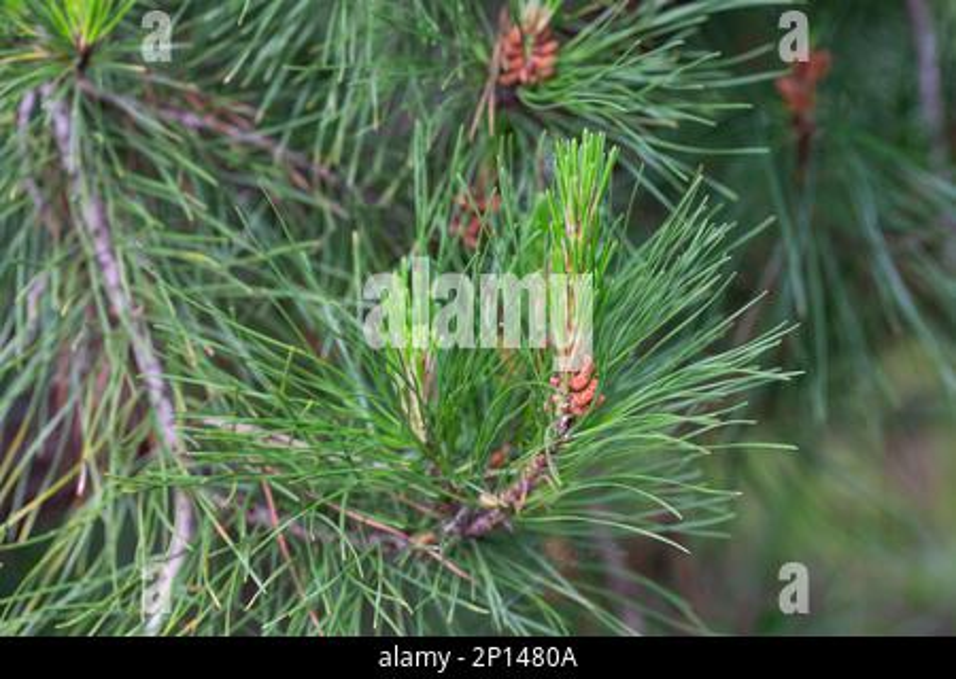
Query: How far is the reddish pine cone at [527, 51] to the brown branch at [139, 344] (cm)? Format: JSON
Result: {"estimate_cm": 22.7}
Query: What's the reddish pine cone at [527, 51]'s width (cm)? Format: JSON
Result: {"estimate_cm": 2.8}
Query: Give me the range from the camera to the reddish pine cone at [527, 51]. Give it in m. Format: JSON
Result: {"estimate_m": 0.977}
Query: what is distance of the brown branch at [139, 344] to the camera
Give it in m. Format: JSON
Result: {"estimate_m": 0.966}
